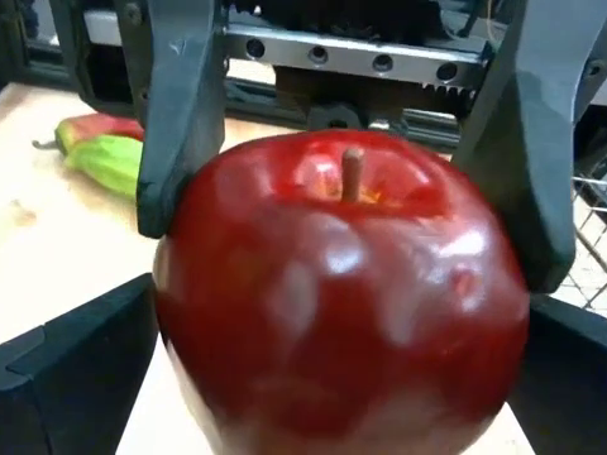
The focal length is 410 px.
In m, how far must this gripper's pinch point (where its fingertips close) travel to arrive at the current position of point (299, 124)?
0.42

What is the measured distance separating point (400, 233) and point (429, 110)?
89 millimetres

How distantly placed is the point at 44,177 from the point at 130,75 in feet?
0.93

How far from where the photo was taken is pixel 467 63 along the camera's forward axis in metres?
0.12

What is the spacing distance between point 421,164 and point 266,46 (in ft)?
0.23

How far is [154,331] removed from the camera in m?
0.10

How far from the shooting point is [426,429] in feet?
0.22

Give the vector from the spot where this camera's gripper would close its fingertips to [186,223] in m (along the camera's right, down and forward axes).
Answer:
(-0.028, -0.019, -0.032)

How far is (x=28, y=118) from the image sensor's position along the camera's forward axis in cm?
40.0

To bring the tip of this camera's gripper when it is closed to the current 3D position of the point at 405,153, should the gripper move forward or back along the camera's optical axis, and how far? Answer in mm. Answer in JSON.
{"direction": "back", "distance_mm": 28}

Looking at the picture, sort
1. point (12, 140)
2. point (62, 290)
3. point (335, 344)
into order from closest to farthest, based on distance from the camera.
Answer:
point (335, 344) < point (62, 290) < point (12, 140)

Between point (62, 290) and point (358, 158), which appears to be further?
point (62, 290)

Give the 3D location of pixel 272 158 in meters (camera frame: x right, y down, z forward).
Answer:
(-0.006, -0.013, 0.078)

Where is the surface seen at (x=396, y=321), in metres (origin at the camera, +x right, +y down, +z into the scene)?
(0.014, 0.014, 0.062)

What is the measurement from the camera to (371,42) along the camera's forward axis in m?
0.12

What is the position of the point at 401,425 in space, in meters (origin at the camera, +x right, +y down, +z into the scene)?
(0.016, 0.032, 0.067)

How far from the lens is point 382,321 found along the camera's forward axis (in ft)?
0.20

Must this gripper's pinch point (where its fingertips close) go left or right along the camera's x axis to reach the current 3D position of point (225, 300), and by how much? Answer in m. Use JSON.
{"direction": "left", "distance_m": 0.018}

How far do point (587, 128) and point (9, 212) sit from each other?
0.37 m

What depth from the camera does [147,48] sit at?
116mm

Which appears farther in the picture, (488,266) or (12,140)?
(12,140)

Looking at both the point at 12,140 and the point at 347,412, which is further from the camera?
the point at 12,140

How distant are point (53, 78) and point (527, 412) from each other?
52.1cm

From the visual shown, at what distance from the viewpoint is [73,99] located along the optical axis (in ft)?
1.45

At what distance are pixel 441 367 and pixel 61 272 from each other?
295mm

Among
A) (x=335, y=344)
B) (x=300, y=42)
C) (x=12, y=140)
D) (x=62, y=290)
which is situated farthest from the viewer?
(x=12, y=140)

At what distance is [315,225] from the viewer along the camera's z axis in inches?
2.59
